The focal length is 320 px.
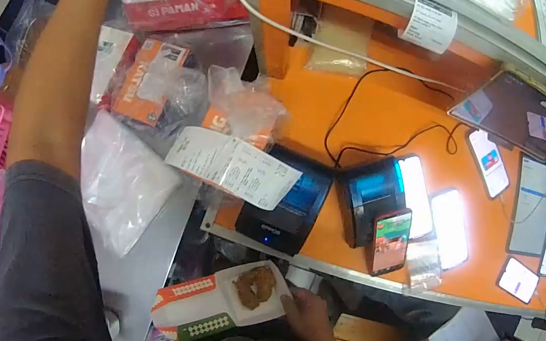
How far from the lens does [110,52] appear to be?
0.579 meters

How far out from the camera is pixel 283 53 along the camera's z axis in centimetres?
53.5

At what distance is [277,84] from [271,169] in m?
0.230

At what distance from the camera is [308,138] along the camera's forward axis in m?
0.631

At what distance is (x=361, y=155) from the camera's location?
62.3 centimetres

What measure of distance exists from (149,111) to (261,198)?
0.268m

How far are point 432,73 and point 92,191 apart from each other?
2.672ft

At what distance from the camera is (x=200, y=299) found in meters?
0.511

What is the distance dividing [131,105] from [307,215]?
1.285 ft

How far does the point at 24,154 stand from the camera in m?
0.202

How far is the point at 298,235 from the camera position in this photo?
1.776 feet

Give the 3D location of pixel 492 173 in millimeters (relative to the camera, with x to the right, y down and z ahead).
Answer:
(515, 22, 610)

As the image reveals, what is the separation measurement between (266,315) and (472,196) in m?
0.504

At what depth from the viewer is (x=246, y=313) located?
0.568 m

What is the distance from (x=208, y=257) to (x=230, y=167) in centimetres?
70.9

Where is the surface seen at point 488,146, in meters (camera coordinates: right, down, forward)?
(0.508, -0.042, 0.617)

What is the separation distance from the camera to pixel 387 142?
2.046ft

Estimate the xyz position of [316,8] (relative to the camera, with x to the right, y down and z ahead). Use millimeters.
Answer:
(98, -334, 594)
